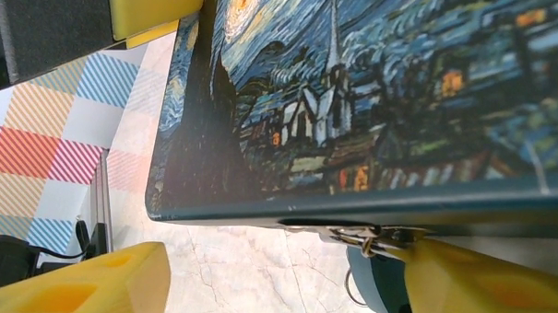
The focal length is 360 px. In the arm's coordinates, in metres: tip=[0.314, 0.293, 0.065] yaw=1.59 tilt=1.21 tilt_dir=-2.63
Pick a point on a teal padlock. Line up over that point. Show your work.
Teal padlock: pixel (376, 292)
Where the gripper would land: (357, 267)
Error right in the picture ≈ 0.004 m
Error up in the picture ≈ -0.007 m
Picture right, in the arm's axes = (cos(yaw), sin(yaw)) = (cos(1.59), sin(1.59)) = (-0.019, 1.000)
Picture up, in the arm's axes = (-sin(yaw), cos(yaw)) = (-1.000, -0.019)
Move = error right × picture right + error up × picture up = 0.004 × (-0.019, 1.000) + (-0.007) × (-1.000, -0.019) = (0.007, 0.004) m
New position = tip + move = (0.314, 0.293) + (0.007, 0.004) = (0.321, 0.297) m
Distance to move = √(0.007² + 0.004²) = 0.008 m
Lined up to begin with (within 0.02 m)? 0.008 < 0.02, so yes
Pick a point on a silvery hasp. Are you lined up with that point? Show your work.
Silvery hasp: pixel (362, 239)
Where the gripper would land: (357, 267)
Error right in the picture ≈ 0.019 m
Error up in the picture ≈ 0.003 m
Picture right, in the arm's axes = (cos(yaw), sin(yaw)) = (cos(1.59), sin(1.59)) = (-0.019, 1.000)
Picture up, in the arm's axes = (-sin(yaw), cos(yaw)) = (-1.000, -0.019)
Move = error right × picture right + error up × picture up = 0.019 × (-0.019, 1.000) + 0.003 × (-1.000, -0.019) = (-0.003, 0.019) m
New position = tip + move = (0.314, 0.293) + (-0.003, 0.019) = (0.311, 0.312) m
Distance to move = √((-0.003)² + 0.019²) = 0.019 m
Lined up (within 0.02 m)? 0.019 < 0.02, so yes
